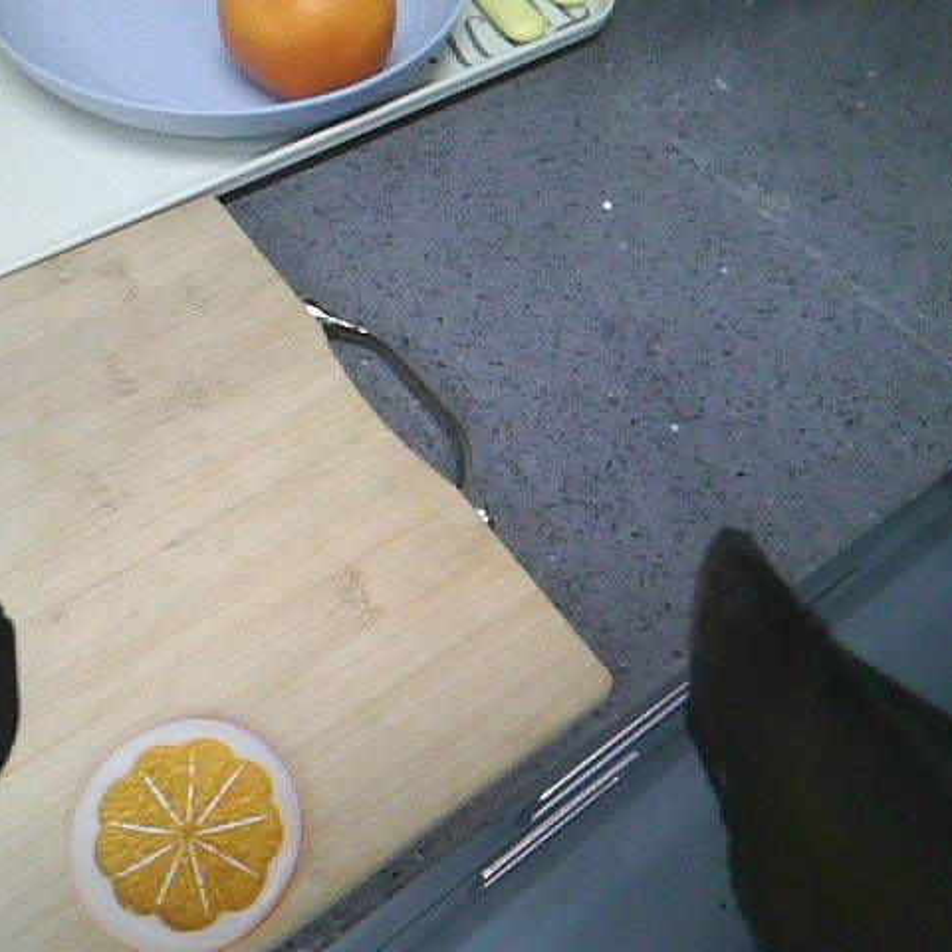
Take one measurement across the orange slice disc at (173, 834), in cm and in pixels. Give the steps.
True span ≈ 5.7 cm
Edge pixels: (74, 834), (300, 834)
Span in pixels = 300 − 74 = 226 px
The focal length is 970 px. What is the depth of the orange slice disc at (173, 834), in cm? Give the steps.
Depth = focal length × true span / span in pixels = 970 × 5.7 / 226 = 24.5 cm
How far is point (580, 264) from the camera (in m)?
0.389
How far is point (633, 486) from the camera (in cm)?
33.2
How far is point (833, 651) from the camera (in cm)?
8.4
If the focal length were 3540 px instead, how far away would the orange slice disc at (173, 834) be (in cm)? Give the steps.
Depth = focal length × true span / span in pixels = 3540 × 5.7 / 226 = 89.3 cm
